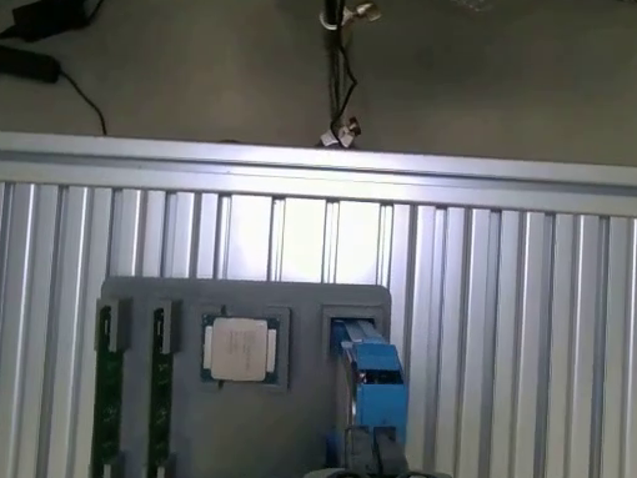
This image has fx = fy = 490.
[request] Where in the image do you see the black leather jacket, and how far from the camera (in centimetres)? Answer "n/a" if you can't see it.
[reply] n/a
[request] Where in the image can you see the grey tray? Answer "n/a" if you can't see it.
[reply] x=246, y=444
